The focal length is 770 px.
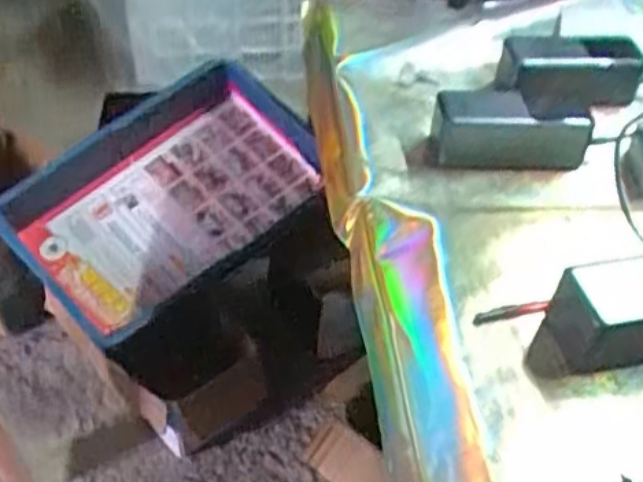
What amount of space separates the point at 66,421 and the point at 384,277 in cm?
66.2

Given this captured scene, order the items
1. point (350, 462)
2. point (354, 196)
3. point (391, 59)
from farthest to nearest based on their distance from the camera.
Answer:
point (350, 462)
point (391, 59)
point (354, 196)

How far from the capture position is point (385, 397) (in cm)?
52.7

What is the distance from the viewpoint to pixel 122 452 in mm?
1023

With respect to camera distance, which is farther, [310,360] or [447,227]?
[310,360]

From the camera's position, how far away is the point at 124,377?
99.6 centimetres

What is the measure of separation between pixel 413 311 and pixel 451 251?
0.059m

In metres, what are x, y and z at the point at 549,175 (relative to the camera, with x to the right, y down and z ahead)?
(0.195, -0.056, 0.664)

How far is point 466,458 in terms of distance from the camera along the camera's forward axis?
17.95 inches

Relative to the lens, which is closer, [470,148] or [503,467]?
[503,467]

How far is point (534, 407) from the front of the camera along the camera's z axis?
1.570 feet

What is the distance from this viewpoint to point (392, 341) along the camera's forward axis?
20.98 inches

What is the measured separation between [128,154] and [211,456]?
43.7cm

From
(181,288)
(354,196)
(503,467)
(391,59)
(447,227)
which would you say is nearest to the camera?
(503,467)

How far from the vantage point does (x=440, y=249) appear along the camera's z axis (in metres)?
0.570

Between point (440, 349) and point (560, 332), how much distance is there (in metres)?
0.076

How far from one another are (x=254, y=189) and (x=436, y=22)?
1.267ft

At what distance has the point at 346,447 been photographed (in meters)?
0.881

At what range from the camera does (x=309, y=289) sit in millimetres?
1034

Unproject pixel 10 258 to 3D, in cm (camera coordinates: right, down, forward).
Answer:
(-40.7, 2.2, 99.1)

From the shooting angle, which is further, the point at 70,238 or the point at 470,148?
the point at 70,238

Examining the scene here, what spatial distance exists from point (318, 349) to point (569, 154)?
1.591 feet

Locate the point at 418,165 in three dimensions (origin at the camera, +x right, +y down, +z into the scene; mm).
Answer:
(84, -65, 662)
